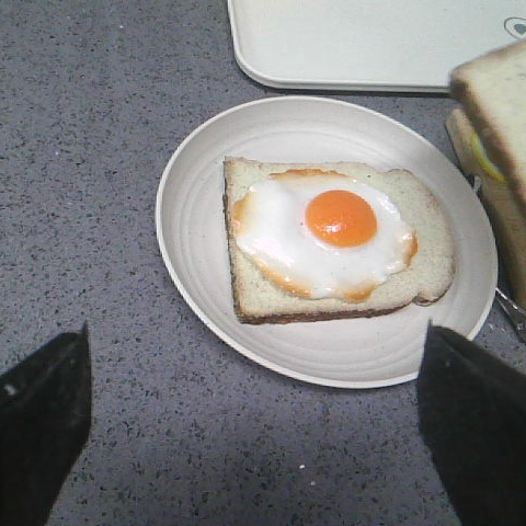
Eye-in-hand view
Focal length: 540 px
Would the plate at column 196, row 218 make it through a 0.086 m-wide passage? No.
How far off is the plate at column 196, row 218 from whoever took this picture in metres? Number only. 0.323
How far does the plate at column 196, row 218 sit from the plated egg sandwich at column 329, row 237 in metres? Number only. 0.080
